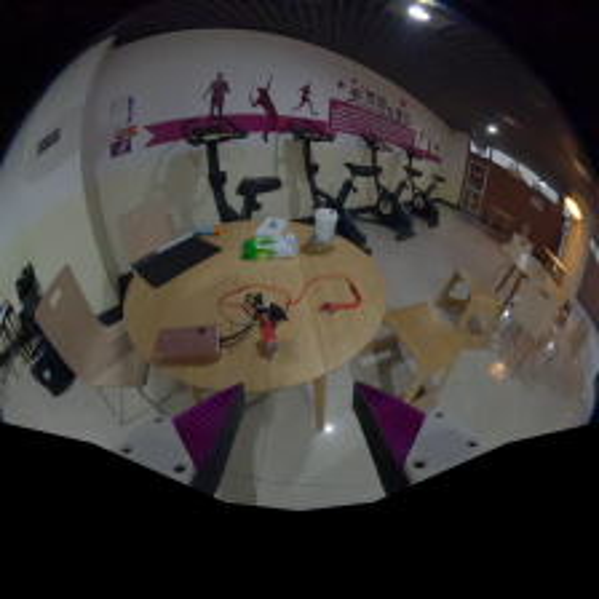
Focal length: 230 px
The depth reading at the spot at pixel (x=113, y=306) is 149 cm.
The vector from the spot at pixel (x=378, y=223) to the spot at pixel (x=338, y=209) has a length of 159 cm.
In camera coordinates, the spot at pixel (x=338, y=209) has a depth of 230 cm.
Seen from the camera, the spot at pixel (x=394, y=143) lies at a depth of 334 cm.
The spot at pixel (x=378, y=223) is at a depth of 358 cm.
